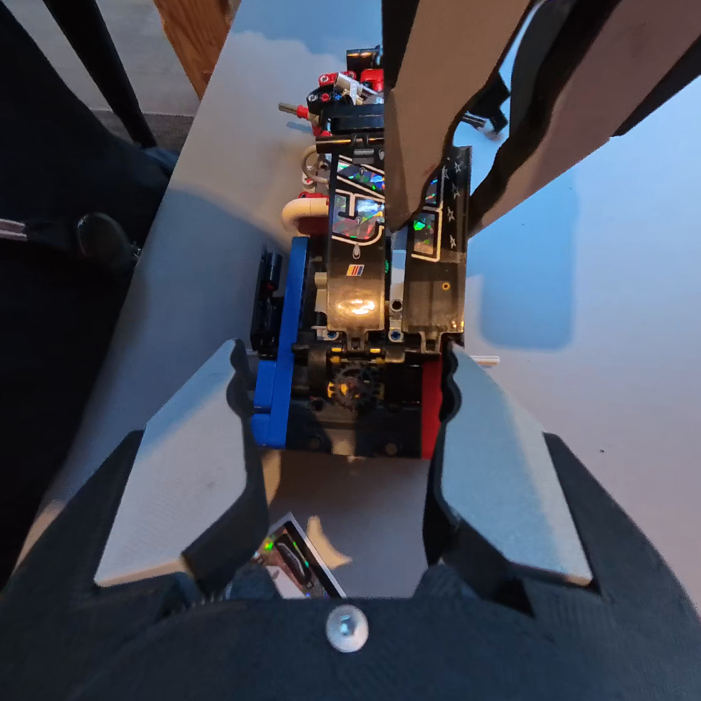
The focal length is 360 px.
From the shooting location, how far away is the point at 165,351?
222 mm

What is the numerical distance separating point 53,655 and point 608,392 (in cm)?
22.6

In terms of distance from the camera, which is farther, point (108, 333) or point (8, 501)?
point (108, 333)

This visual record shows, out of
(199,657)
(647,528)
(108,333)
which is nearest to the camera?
(199,657)

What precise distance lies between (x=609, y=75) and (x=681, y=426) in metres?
0.165

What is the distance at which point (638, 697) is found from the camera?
0.044 meters

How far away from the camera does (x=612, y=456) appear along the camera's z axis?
0.586ft

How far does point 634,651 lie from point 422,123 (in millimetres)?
129

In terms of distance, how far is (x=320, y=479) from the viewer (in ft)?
0.620

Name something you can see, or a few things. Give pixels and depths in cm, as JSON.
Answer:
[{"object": "sticker sheet", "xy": [297, 559], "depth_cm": 17.7}, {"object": "black gear", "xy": [353, 384], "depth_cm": 15.0}, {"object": "blue beam", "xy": [283, 366], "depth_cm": 16.0}]

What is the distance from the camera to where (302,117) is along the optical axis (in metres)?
0.250

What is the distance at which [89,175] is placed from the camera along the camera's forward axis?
21.0 cm

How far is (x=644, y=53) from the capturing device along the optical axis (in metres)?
0.099

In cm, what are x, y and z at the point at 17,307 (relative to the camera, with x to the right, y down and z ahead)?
(-15.4, -1.9, 16.7)

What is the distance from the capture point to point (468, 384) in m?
0.108

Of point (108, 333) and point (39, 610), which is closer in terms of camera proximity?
point (39, 610)

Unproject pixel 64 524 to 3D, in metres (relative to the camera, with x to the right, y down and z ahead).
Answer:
(-0.053, 0.032, 0.064)

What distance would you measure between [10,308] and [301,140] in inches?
7.85
